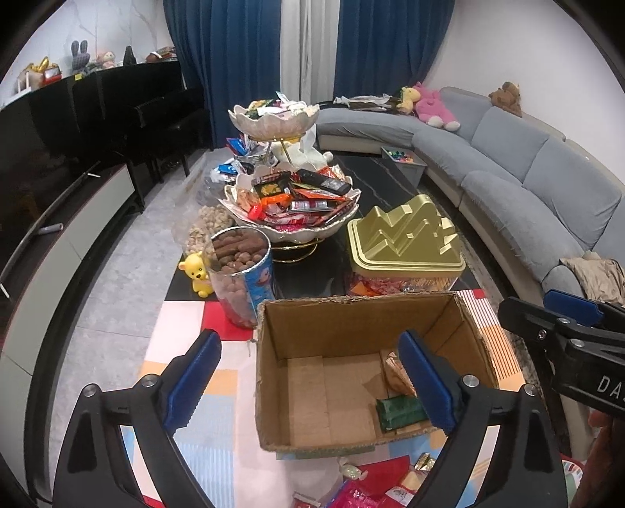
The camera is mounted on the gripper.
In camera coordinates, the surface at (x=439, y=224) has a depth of thirteen inches.
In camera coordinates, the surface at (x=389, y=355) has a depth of thirteen inches.
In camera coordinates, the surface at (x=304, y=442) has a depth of ten inches.
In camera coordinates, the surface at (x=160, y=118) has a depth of forty-seven inches.
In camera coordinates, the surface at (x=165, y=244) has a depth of forty-five inches.
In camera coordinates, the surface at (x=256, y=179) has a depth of twenty-one inches.
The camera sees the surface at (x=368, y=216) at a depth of fourteen inches.
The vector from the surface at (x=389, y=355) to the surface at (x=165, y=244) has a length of forty-nine inches.
